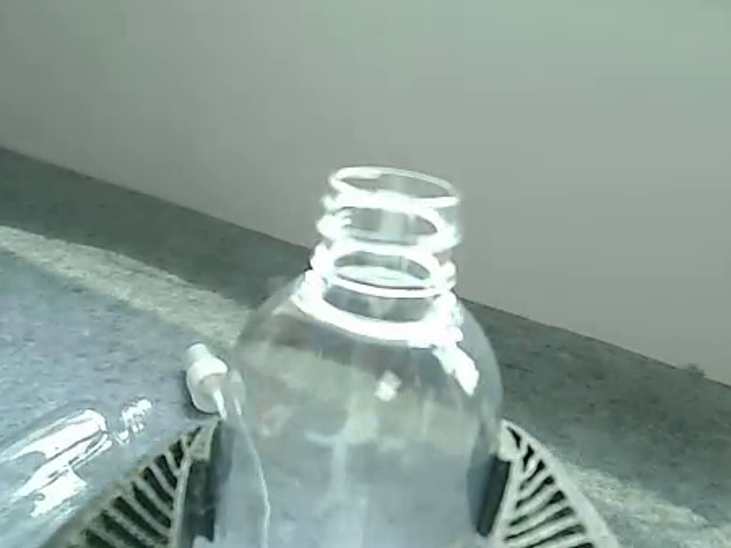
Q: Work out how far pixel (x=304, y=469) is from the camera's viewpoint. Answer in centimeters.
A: 11.1 cm
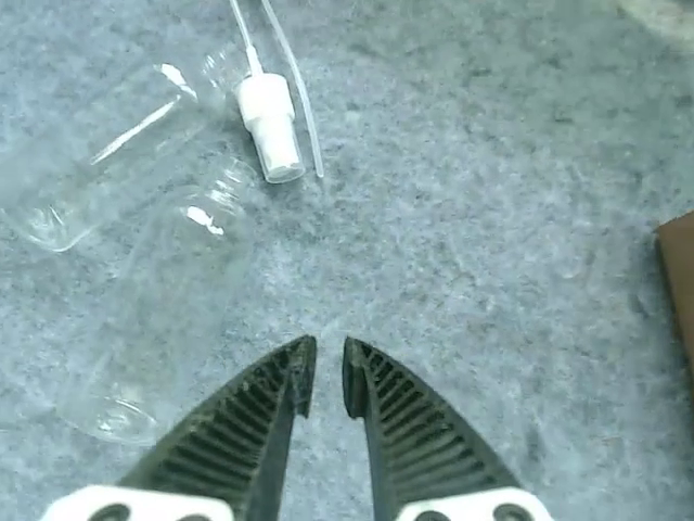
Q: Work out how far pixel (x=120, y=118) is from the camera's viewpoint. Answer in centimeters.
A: 22.8 cm
